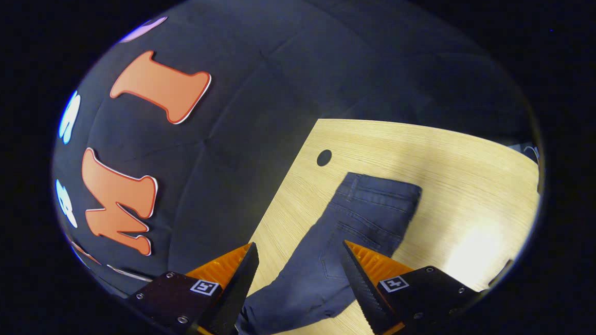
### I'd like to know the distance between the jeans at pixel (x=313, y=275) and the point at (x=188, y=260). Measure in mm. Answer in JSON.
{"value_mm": 565}

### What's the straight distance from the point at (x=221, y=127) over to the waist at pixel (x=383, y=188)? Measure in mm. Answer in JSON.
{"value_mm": 423}

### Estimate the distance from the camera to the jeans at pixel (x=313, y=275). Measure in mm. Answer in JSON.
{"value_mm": 278}

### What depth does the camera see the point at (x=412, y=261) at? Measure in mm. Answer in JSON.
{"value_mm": 174}

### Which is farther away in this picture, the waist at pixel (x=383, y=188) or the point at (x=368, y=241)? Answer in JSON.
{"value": "waist at pixel (x=383, y=188)"}

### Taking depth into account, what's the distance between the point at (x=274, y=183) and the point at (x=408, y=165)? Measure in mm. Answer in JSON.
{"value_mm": 434}

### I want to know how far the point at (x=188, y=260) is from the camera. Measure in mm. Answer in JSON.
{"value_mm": 472}

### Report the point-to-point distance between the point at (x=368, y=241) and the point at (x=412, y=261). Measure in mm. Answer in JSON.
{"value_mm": 95}

